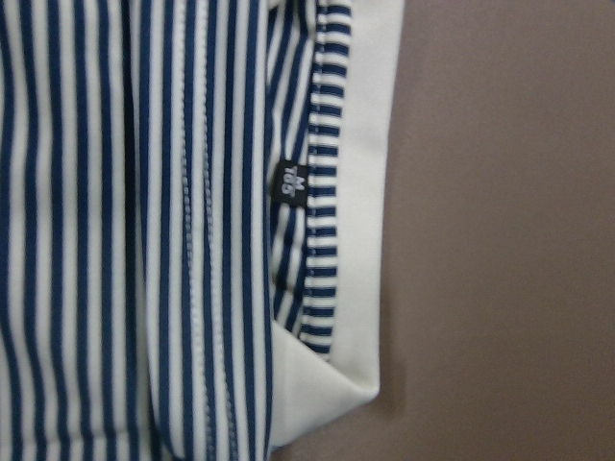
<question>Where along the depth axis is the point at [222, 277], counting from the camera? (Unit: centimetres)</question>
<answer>approximately 13.4 centimetres</answer>
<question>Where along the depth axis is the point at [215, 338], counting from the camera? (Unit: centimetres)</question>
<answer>approximately 13.3 centimetres</answer>
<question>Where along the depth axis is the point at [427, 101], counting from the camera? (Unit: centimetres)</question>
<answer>approximately 17.0 centimetres</answer>
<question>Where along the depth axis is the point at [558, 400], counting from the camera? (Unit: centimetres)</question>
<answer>approximately 20.0 centimetres</answer>
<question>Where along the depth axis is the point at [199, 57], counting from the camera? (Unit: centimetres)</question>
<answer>approximately 12.8 centimetres</answer>
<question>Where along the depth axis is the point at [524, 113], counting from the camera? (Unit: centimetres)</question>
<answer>approximately 18.6 centimetres</answer>
